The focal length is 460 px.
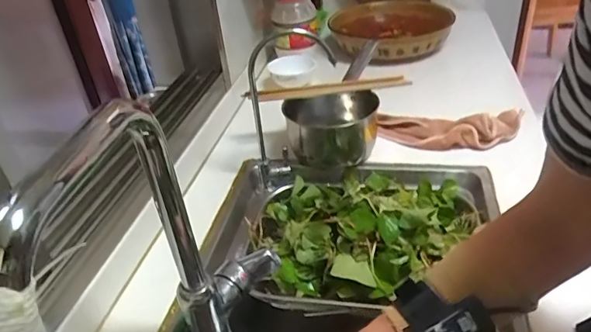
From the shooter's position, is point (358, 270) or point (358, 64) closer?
point (358, 270)

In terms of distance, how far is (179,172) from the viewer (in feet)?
2.531

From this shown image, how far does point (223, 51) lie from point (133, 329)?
64.9cm

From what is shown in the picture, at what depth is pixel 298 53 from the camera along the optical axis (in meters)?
1.145

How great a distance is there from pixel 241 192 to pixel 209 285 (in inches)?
12.01

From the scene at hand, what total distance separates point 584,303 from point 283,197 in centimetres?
43.7

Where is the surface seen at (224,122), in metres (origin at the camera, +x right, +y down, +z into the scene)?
(-0.139, -0.085, 0.899)

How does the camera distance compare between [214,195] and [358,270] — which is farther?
[214,195]

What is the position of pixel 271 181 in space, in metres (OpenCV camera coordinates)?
(-0.041, 0.026, 0.773)

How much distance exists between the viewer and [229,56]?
1.043 meters

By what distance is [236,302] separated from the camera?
1.676 ft

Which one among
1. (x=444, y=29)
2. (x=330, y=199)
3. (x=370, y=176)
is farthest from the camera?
(x=444, y=29)

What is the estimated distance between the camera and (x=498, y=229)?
1.376 ft

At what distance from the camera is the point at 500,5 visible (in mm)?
1441

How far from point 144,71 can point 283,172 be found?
4.849ft

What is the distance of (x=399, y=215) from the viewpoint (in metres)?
0.612

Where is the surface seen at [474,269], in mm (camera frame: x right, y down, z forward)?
(158, 91, 404)

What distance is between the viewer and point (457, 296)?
39.7cm

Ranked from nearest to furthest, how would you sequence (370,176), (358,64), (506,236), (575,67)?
(575,67)
(506,236)
(370,176)
(358,64)

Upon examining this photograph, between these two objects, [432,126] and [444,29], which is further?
[444,29]

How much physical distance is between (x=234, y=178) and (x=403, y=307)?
0.424 metres

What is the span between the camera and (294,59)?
1.147m

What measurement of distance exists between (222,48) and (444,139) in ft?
1.710
